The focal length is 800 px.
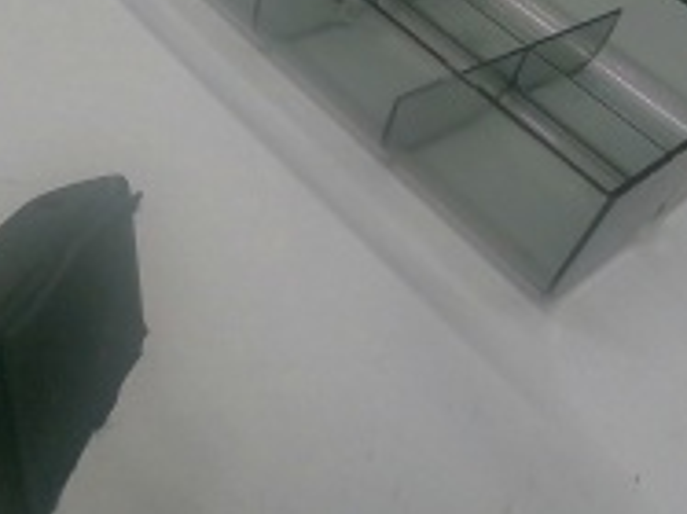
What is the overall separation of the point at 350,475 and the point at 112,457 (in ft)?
0.156

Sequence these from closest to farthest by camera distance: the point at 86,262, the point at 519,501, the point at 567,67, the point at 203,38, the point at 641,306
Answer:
the point at 86,262
the point at 519,501
the point at 641,306
the point at 203,38
the point at 567,67

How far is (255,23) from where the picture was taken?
24.6 centimetres

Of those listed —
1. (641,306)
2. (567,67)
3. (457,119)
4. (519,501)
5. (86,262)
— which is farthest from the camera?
(567,67)

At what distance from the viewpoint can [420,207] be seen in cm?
22.4

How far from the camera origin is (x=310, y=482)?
16.5 cm

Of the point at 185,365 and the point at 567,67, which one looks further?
the point at 567,67

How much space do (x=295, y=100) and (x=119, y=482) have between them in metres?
0.126

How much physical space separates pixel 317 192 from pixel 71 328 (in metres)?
0.140

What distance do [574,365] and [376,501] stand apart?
0.066m

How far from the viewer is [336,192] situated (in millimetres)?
219

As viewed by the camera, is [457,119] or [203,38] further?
[203,38]

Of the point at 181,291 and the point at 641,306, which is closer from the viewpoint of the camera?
the point at 181,291

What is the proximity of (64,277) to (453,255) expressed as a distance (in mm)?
148

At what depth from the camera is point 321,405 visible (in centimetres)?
17.7

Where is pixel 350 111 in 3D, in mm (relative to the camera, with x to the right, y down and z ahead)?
(2, -43, 232)

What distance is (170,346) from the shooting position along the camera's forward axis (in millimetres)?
177

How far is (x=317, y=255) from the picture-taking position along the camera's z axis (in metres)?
0.204

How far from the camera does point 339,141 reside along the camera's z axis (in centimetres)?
23.2

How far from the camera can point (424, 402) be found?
0.184 meters

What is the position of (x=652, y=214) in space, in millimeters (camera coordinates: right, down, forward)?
(92, -13, 234)

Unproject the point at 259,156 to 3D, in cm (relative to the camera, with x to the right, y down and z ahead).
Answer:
(-2.3, -2.8, 22.1)
